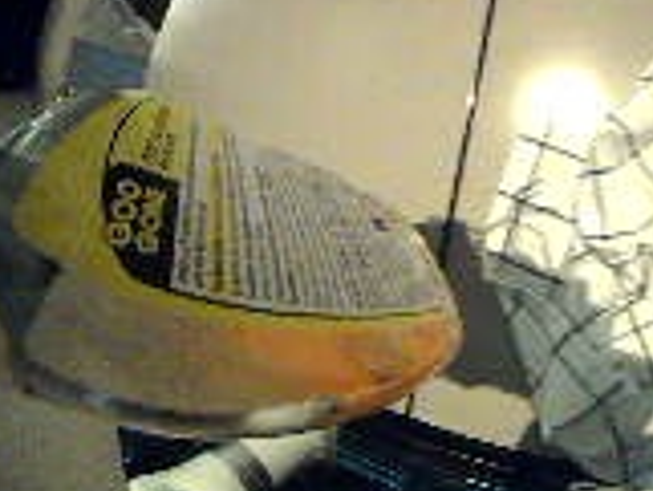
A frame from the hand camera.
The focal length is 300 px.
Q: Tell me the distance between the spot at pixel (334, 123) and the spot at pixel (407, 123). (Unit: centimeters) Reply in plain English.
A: Around 9.5 centimeters.
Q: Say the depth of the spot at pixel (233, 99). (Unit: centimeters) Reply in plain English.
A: Maybe 47.1 centimeters.
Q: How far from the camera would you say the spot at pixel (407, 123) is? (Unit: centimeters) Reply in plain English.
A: It's roughly 29.1 centimeters from the lens.
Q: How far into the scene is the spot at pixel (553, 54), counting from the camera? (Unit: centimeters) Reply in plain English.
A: Estimated at 19.3 centimeters.
